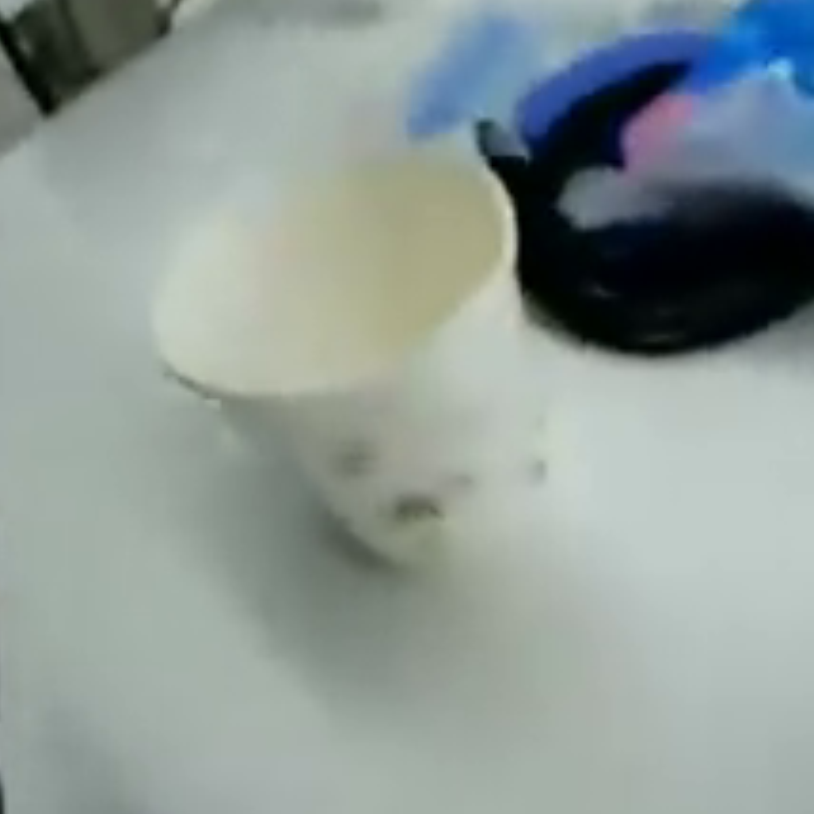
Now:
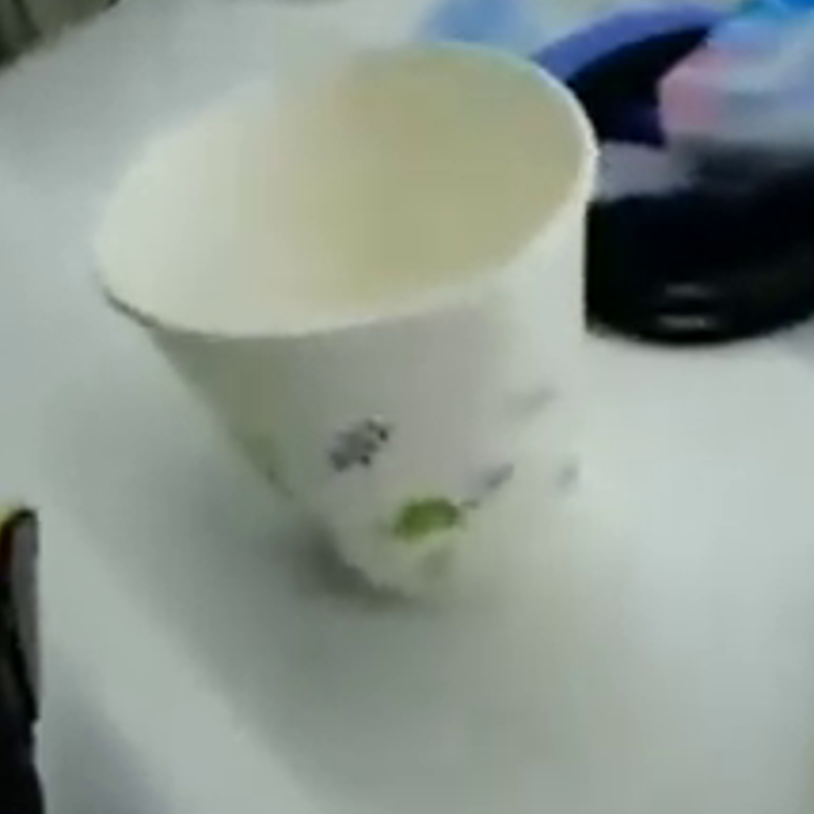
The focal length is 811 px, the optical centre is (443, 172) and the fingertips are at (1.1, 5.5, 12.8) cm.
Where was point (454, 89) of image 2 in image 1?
[414, 184]
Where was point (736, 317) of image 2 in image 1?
[697, 330]
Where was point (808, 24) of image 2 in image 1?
[749, 78]
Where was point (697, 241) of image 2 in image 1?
[664, 265]
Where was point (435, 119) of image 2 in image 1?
[398, 210]
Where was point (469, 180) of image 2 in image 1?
[423, 257]
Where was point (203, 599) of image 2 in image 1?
[254, 571]
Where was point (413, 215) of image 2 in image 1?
[382, 287]
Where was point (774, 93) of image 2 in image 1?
[723, 139]
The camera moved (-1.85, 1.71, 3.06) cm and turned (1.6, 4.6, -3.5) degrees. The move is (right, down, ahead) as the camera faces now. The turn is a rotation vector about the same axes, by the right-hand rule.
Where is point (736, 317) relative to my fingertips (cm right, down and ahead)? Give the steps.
In image 1: (697, 330)
Lens distortion: significant, but it mostly cancels in the depth
Corrected for the turn = (697, 330) rotated by (-1.6, -4.6, 3.5) degrees = (618, 363)
Parallax in x = 618 - 736 = -118 px
Pixels from centre = 618 - 443 = 175 px
Depth = (focal length · move right - pixels from centre · move ahead) / parallax = (811 · (-1.85) - 175 · 3.06) / (-118) = (-1500.35 - 535.5) / (-118) = -2035.85 / (-118) = 17.3 cm
Right of the camera ≈ 6.6 cm
Down from the camera ≈ 3.3 cm
From the fingertips = (right, down, depth) - fingertips = (6.6, 3.3, 17.3) - (1.1, 5.5, 12.8) = (5.5, -2.2, 4.5) cm
Is that point where the fingertips would close? no
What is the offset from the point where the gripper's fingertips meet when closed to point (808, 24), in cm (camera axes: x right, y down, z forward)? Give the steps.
In image 1: (749, 78)
Lens distortion: too large to triangulate
Estimated depth ≈ 14.8 cm
Right of the camera ≈ 7.3 cm
Down from the camera ≈ -2.9 cm
From the fingertips = (right, down, depth) - fingertips = (7.3, -2.9, 14.8) - (1.1, 5.5, 12.8) = (6.2, -8.4, 2.0) cm
Is that point where the fingertips would close? no
